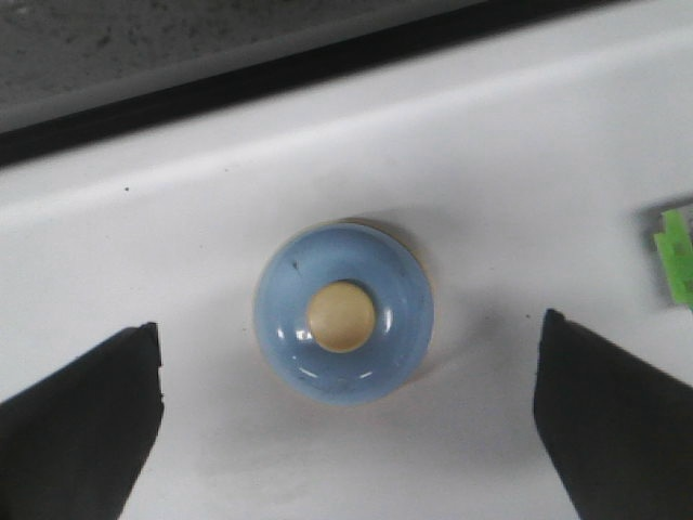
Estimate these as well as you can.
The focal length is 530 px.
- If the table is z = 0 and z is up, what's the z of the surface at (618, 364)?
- 113 mm.
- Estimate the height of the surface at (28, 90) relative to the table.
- 63 mm.
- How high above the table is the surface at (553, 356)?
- 98 mm.
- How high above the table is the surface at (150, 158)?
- 0 mm.
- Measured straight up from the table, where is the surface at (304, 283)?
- 37 mm.
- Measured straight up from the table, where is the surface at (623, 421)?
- 116 mm.
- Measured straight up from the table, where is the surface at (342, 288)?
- 42 mm.
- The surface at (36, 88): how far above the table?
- 64 mm.
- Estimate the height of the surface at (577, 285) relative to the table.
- 0 mm.
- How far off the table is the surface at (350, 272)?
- 38 mm.
